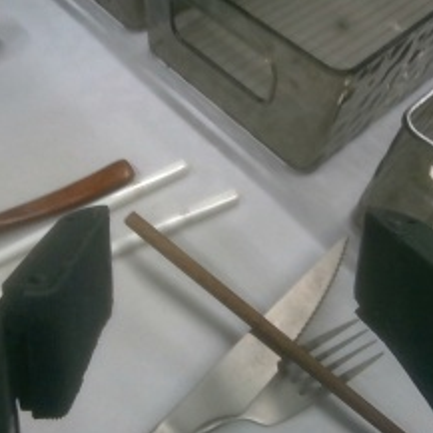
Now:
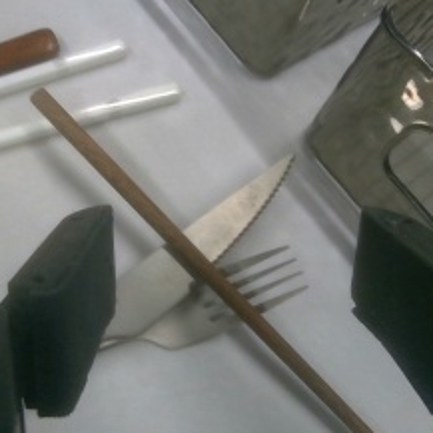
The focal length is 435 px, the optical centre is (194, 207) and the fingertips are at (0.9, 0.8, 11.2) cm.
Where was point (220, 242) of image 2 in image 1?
[297, 322]
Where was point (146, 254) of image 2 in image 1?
[235, 340]
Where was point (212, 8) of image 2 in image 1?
[255, 124]
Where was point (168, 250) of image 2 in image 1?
[254, 334]
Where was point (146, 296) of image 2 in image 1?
[241, 378]
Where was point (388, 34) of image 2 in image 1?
[409, 132]
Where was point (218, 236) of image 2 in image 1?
[295, 317]
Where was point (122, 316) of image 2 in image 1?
[221, 398]
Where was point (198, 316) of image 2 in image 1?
[288, 391]
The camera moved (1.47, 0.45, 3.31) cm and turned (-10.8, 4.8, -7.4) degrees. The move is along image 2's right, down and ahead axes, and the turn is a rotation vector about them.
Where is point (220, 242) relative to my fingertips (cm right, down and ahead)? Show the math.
In image 1: (297, 322)
Lens distortion: small
Corrected for the turn = (297, 322) rotated by (10.8, -4.8, 7.4) degrees = (247, 246)
Parallax in x = 247 - 220 = 27 px
Pixels from centre = 247 - 194 = 53 px
Depth = (focal length * move right - pixels from centre * move ahead) / parallax = (435 * 1.47 - 53 * 3.31) / 27 = (639.45 - 175.43) / 27 = 464.02 / 27 = 17.2 cm
Right of the camera = (x - centre x) * depth / focal length = (220 - 194) * 17.2 / 435 = 1.0 cm
Down from the camera = (y - centre y) * depth / focal length = (242 - 207) * 17.2 / 435 = 1.4 cm
From the fingertips = (right, down, depth) - fingertips = (1.0, 1.4, 17.2) - (0.9, 0.8, 11.2) = (0.1, 0.6, 6.0) cm
Between the fingers? no
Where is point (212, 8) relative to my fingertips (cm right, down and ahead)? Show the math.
In image 1: (255, 124)
Lens distortion: small
Corrected for the turn = (255, 124) rotated by (10.8, -4.8, 7.4) degrees = (237, 43)
Parallax in y = 43 - 8 = 35 px
Pixels from centre = 43 - 207 = -164 px
Depth = (focal length * move down - pixels from centre * move ahead) / parallax = (435 * 0.45 - (-164) * 3.31) / 35 = (195.75 - (-542.84)) / 35 = 738.59 / 35 = 21.1 cm
Right of the camera = (x - centre x) * depth / focal length = (212 - 194) * 21.1 / 435 = 0.9 cm
Down from the camera = (y - centre y) * depth / focal length = (8 - 207) * 21.1 / 435 = -9.7 cm
From the fingertips = (right, down, depth) - fingertips = (0.9, -9.7, 21.1) - (0.9, 0.8, 11.2) = (0.0, -10.5, 9.9) cm
Between the fingers? no
